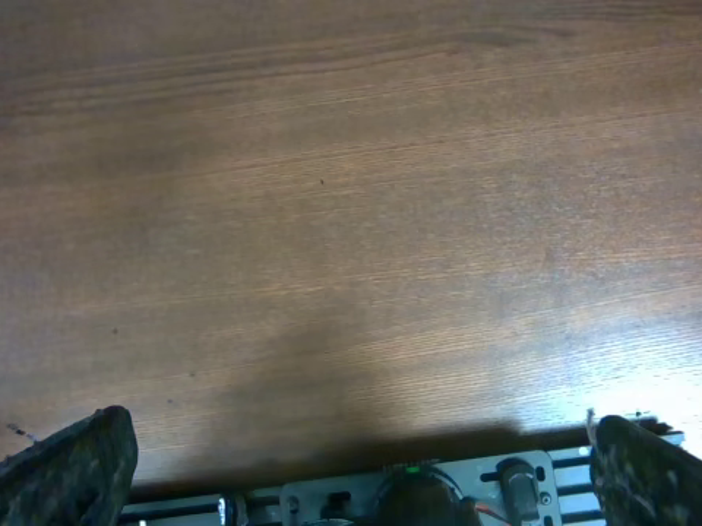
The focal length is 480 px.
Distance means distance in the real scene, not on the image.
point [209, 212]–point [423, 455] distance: 10 inches.
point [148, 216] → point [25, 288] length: 5 inches.
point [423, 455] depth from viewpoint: 15 inches.
